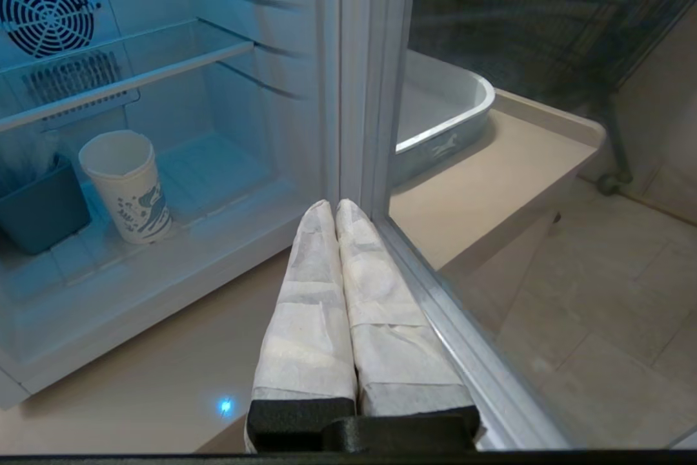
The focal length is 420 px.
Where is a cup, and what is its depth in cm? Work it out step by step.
Position in the image: (126, 187)
Edges: (110, 132), (140, 244)
Apparent size = √((140 - 110)² + (244 - 132)²) = 116 px
Real size ≈ 11.5 cm
Depth = focal length × real size / apparent size = 420 × 11.5 / 116 = 41.6 cm
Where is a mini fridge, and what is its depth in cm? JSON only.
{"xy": [77, 323], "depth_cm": 38.0}
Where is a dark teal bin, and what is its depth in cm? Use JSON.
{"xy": [37, 209], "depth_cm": 42.0}
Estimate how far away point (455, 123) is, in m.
0.605
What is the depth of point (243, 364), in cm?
39.9
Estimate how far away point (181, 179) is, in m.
0.530
